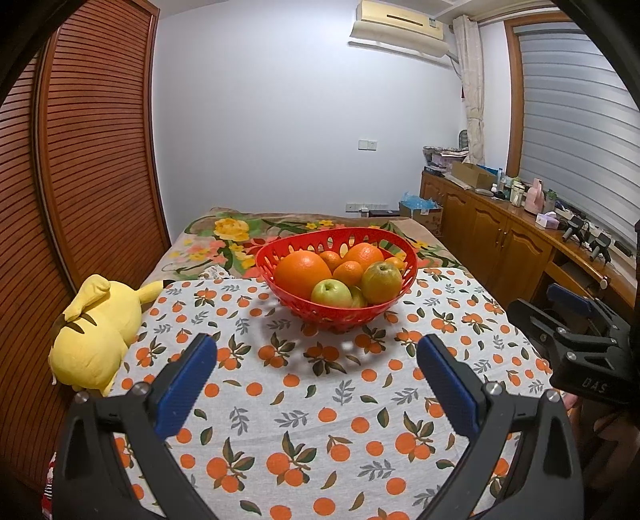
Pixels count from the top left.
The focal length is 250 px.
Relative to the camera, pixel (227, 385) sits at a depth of 27.4 centimetres.
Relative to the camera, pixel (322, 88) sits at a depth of 168.3 centimetres.
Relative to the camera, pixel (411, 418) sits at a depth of 23.4 centimetres.
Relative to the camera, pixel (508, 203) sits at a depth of 132.5 centimetres.
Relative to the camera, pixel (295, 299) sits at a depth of 28.1 centimetres.
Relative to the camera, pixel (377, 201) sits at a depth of 230.3 centimetres.
